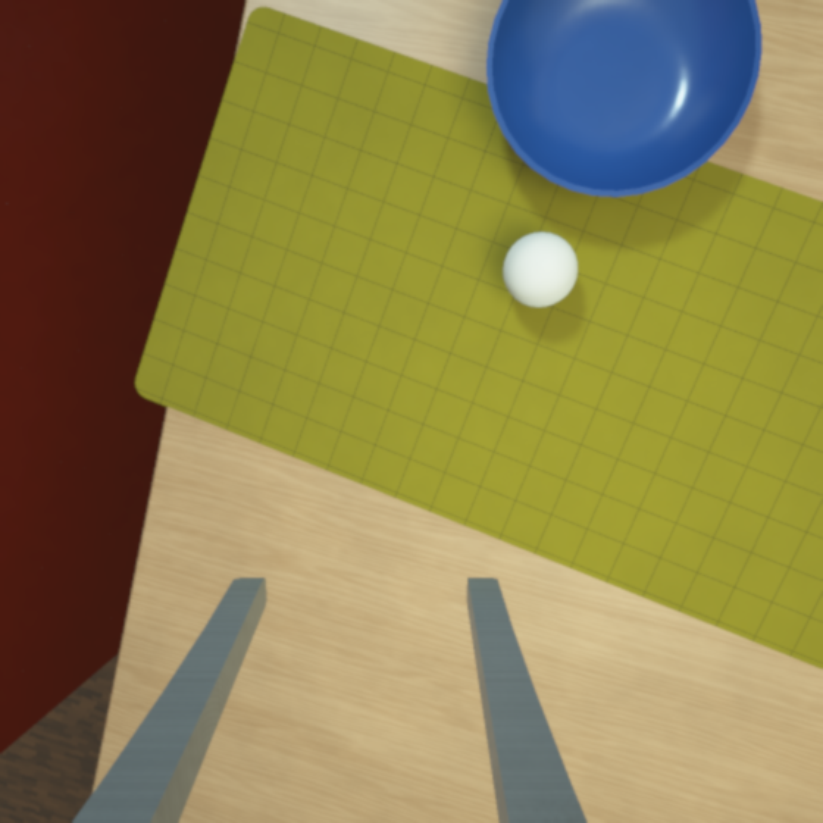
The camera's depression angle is 81 degrees.
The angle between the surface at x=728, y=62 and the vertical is 40 degrees.
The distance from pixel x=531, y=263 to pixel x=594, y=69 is 11.9cm.
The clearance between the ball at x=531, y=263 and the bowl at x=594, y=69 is 2.3cm.
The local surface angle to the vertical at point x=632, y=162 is 55 degrees.
